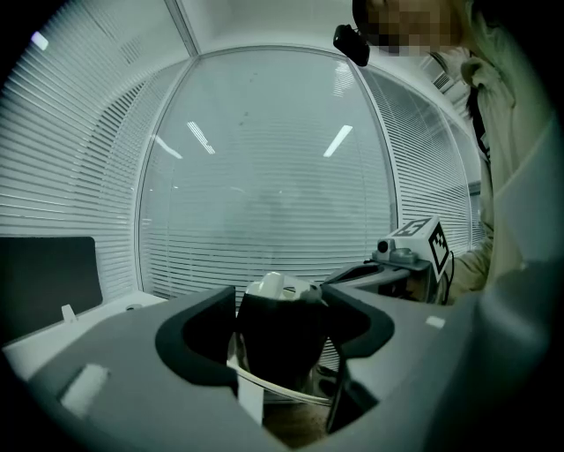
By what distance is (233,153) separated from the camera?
0.501m

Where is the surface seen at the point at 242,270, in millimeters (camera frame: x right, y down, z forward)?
(-146, 177, 479)

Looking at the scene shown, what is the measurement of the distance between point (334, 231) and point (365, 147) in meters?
0.445

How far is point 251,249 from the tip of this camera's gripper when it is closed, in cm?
39.5

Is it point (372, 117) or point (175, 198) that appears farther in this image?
point (372, 117)

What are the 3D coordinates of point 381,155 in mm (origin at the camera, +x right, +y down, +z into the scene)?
(500, -343, 531)

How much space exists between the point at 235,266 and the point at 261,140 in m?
0.523

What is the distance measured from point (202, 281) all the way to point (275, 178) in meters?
0.508

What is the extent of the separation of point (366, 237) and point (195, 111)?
105.5cm

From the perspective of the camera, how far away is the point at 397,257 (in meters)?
0.139

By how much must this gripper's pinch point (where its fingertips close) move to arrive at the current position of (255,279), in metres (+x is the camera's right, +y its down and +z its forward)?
(-0.107, 0.157, 0.369)

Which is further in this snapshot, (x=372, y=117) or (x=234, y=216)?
(x=372, y=117)

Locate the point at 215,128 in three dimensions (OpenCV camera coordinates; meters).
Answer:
(-0.308, -0.448, 0.506)

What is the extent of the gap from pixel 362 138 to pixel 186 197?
0.863 metres

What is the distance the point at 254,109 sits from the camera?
0.517m

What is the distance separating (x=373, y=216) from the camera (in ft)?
1.673

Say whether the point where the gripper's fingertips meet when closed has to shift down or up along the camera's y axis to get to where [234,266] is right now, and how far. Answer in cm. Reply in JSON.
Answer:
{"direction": "down", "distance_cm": 10.7}

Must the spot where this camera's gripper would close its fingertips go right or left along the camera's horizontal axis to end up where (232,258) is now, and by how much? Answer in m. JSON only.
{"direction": "left", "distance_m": 0.195}

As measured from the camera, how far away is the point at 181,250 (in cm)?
47.4

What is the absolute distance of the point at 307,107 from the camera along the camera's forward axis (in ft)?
1.729

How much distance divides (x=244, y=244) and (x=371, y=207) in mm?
551

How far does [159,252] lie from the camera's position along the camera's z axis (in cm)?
46.9

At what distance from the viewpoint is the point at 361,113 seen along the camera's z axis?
0.542 m

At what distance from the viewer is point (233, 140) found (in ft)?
1.655
